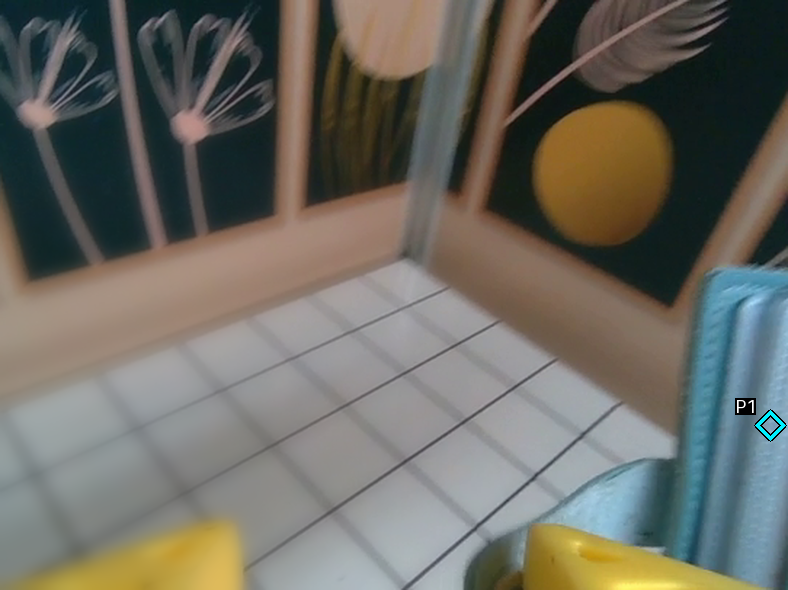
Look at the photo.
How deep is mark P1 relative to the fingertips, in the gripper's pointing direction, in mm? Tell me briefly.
20 millimetres forward.
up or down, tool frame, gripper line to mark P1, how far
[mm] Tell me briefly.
Should be 11 millimetres up.
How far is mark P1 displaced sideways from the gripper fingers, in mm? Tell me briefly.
72 millimetres right to line up with mark P1.
